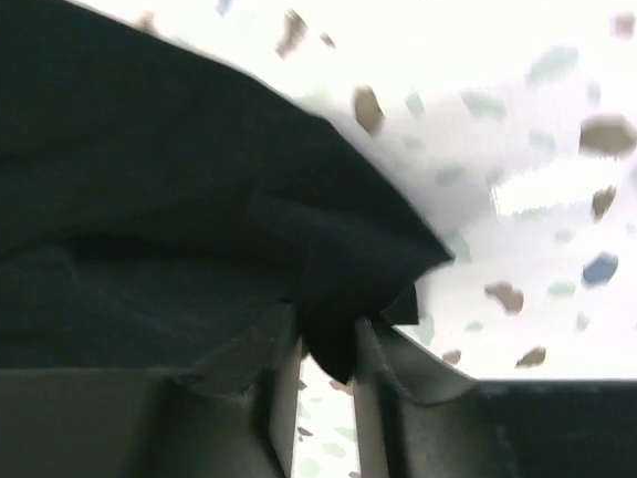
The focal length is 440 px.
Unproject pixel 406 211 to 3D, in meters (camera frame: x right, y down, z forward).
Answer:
(0.041, -0.012, 0.200)

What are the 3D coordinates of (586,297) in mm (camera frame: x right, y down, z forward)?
(122, 26, 193)

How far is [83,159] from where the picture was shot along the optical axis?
0.233 meters

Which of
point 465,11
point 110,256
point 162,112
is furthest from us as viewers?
point 110,256

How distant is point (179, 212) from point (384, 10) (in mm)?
135

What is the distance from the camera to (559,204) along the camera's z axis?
0.604ft

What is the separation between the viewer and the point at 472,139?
18.5 centimetres

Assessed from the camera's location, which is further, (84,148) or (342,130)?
(84,148)

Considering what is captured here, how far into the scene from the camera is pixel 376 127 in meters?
0.195

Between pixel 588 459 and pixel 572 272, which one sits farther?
pixel 572 272

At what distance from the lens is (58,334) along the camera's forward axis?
0.270 meters

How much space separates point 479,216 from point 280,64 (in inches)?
4.45

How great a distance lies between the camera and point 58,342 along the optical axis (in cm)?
27.2

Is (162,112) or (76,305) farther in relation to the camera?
(76,305)

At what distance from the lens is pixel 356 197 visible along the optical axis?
198 mm

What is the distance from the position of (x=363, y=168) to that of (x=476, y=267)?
71 mm

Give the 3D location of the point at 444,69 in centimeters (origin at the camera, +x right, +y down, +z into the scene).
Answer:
(5.2, -7.0, 18.0)

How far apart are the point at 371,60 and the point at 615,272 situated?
0.142 metres

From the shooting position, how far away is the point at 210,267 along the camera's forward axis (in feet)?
0.756

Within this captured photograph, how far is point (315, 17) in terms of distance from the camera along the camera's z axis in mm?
187

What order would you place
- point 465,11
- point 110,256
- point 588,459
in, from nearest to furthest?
point 588,459
point 465,11
point 110,256

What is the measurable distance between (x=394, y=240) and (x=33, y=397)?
0.552 feet

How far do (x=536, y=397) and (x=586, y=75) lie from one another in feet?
0.581
